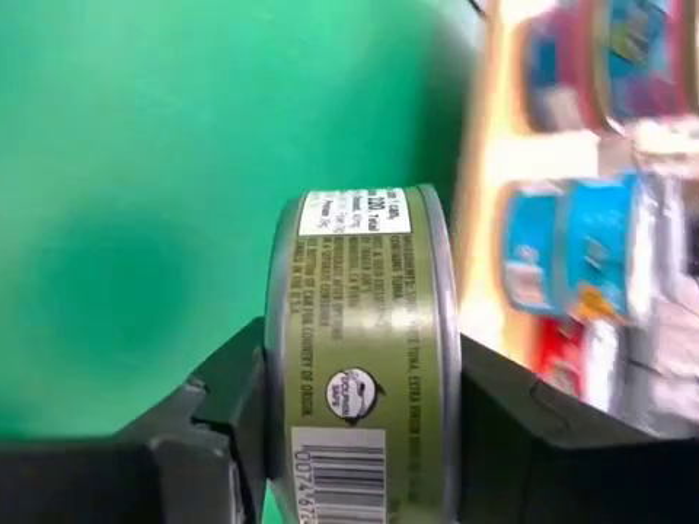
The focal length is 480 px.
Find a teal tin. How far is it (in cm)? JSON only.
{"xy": [610, 267], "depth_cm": 23.1}
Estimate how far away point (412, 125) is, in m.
0.288
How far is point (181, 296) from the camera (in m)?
0.180
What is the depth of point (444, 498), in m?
0.079
